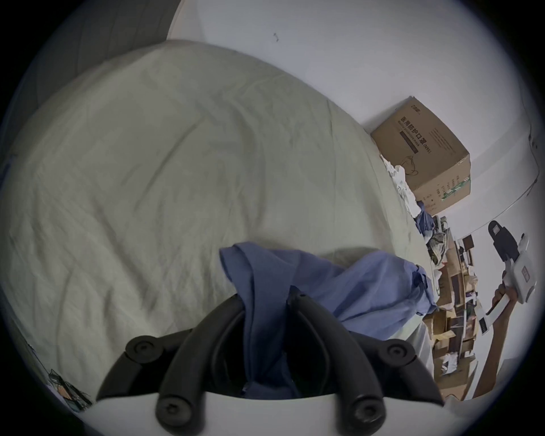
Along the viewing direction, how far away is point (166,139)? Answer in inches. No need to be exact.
I'd estimate 6 in.
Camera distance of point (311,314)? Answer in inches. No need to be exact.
I'd say 3 in.
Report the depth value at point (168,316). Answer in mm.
95 mm or so.
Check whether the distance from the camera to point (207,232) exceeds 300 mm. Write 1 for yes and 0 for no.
0
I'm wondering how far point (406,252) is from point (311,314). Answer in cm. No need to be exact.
52 cm
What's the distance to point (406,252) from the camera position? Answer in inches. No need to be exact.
15 in or so.
